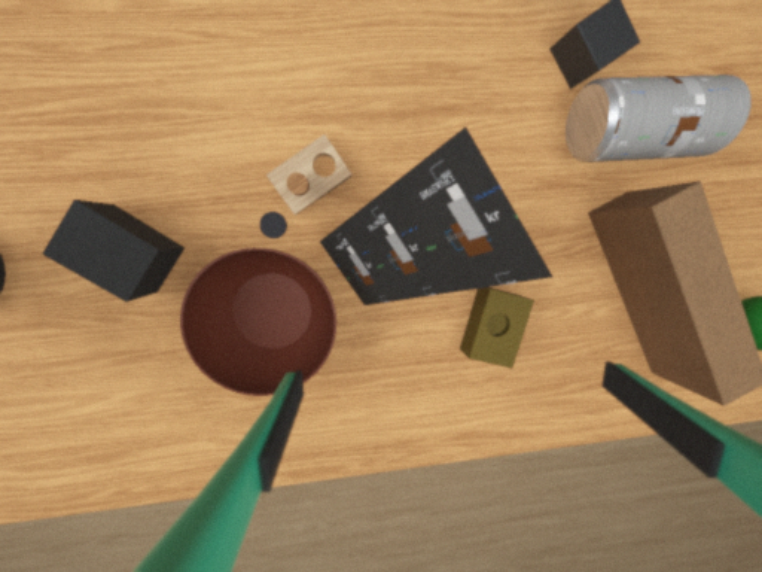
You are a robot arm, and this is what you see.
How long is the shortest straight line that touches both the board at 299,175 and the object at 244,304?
1.6in

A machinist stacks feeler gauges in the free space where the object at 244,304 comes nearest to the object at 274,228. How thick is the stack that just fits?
1.0in

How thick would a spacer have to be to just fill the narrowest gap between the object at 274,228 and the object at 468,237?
1.2in

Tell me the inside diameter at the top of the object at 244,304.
4.7in

